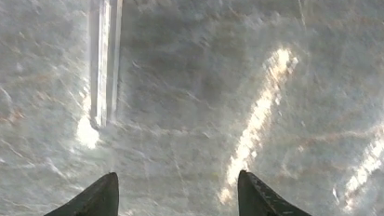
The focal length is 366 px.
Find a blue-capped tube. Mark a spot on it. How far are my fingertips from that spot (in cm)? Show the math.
Where the fingertips would meet: pixel (177, 181), depth: about 14.9 cm
Blue-capped tube: pixel (105, 32), depth: about 16.3 cm
Forward = object depth - fingertip depth = 16.3 - 14.9 = 1.4 cm
Right of the fingertips: about -3.3 cm
Down from the fingertips: about -6.5 cm
Straight-line distance = sqrt(forward^2 + right^2 + down^2) = sqrt(1.4^2 + (-3.3)^2 + (-6.5)^2) = 7.4 cm
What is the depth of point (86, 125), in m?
0.183
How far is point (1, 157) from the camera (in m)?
0.190
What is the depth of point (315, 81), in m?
0.175
